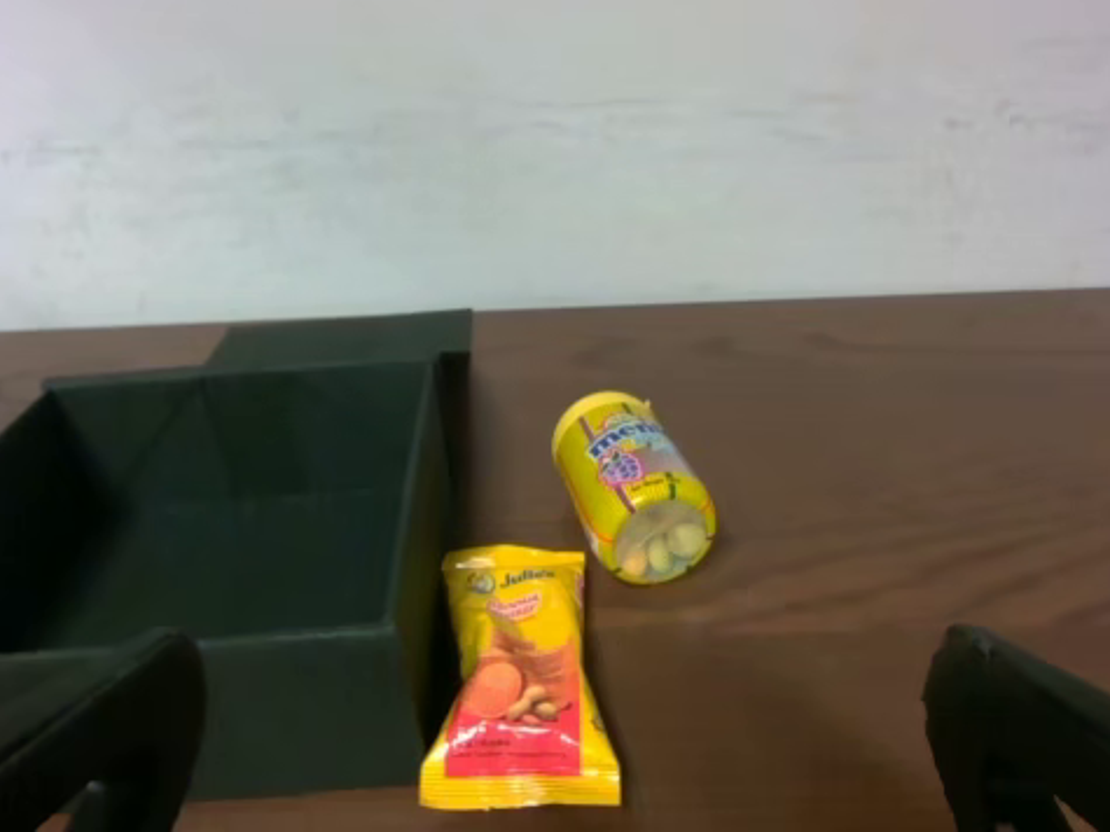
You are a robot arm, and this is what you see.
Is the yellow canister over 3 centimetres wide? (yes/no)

yes

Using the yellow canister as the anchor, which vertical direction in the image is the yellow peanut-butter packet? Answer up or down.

down

